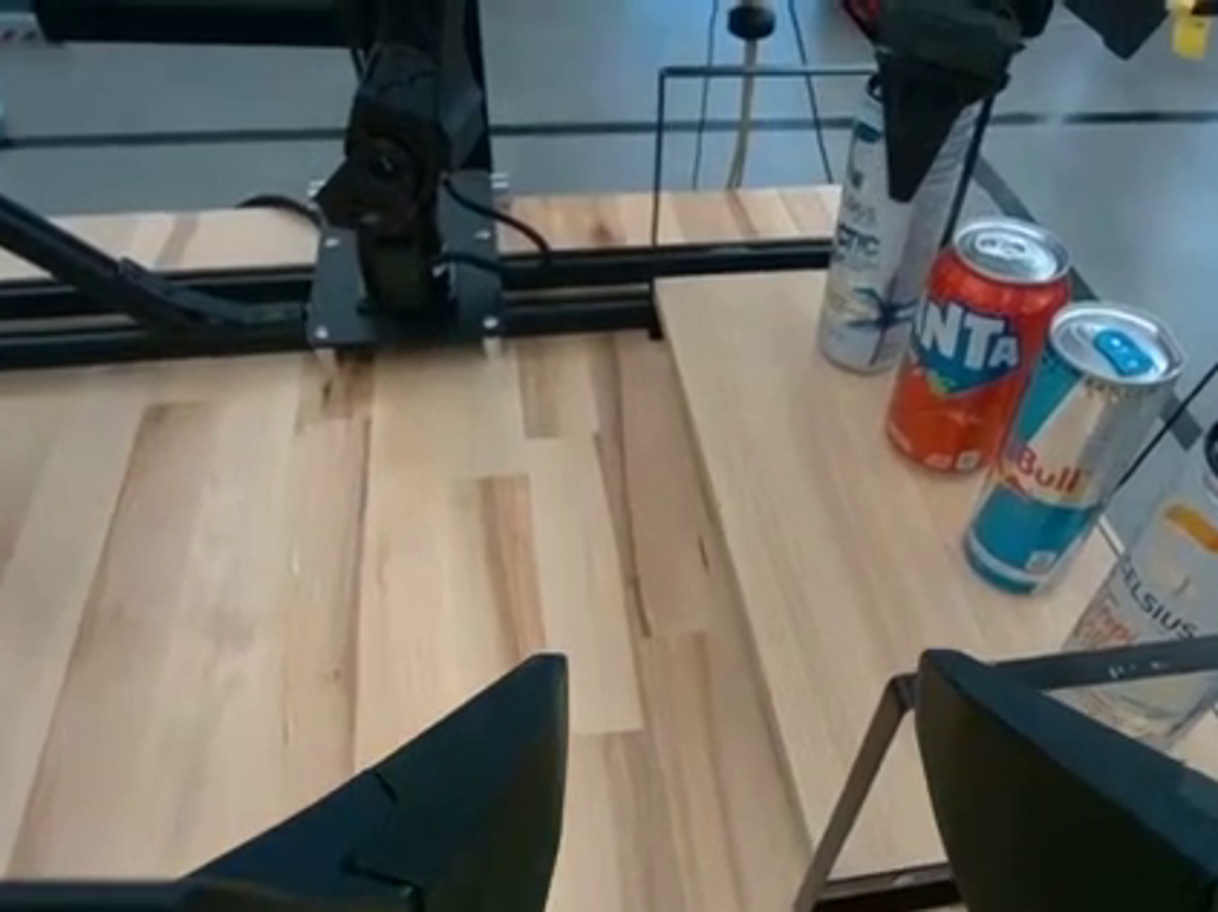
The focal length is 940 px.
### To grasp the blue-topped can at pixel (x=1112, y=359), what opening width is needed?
4.9 centimetres

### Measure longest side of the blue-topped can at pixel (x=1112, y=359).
13.7 centimetres

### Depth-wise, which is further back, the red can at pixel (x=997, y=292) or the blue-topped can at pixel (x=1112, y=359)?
The red can

